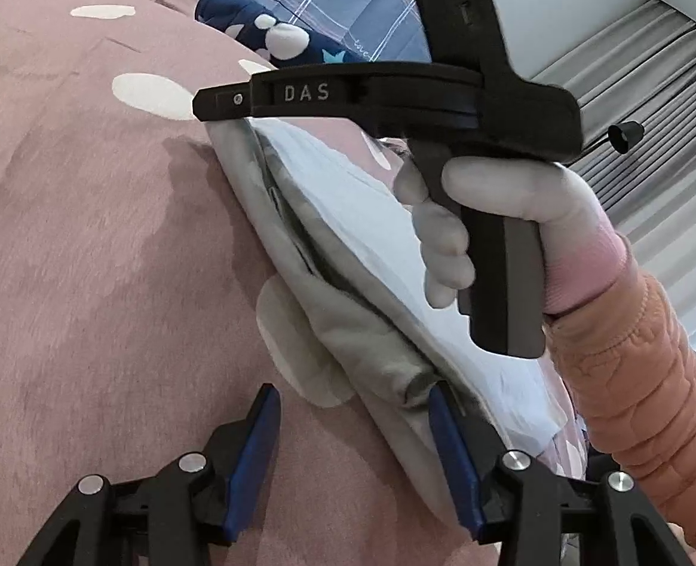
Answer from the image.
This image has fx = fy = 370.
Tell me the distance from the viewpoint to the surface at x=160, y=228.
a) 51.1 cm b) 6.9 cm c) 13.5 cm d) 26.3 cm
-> c)
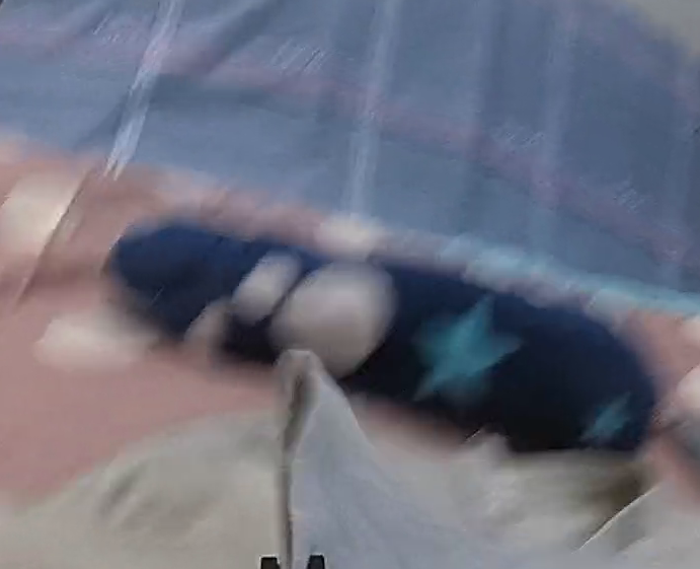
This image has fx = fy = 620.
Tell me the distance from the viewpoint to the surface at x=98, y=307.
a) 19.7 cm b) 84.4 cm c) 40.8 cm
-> c)
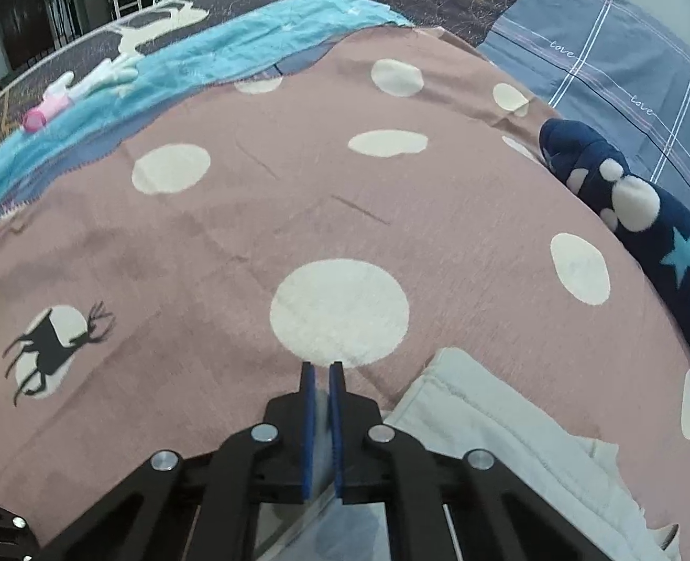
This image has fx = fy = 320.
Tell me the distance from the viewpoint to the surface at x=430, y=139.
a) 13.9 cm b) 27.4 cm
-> b)
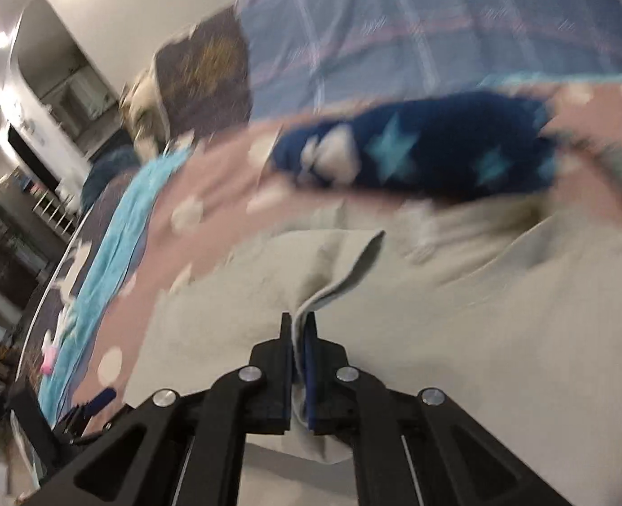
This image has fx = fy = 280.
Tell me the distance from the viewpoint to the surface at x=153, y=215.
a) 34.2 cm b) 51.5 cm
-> b)
